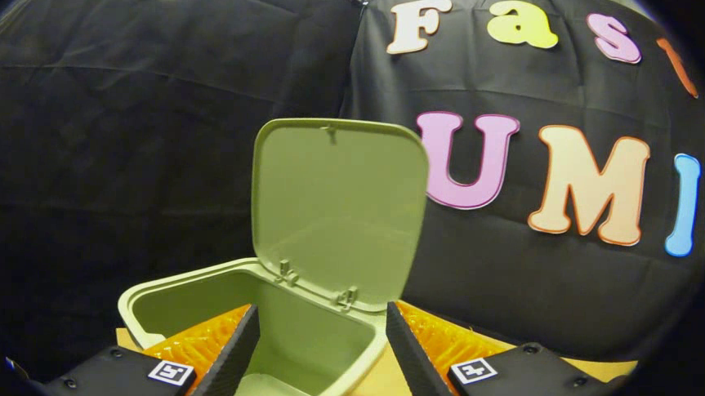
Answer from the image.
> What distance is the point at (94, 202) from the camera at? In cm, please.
around 57.5 cm
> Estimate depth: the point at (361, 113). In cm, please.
around 105.9 cm
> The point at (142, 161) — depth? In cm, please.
around 72.4 cm
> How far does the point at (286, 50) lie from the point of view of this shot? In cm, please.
around 98.1 cm
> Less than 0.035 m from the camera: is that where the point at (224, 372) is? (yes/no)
no
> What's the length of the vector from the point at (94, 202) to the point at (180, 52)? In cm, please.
around 70.1 cm
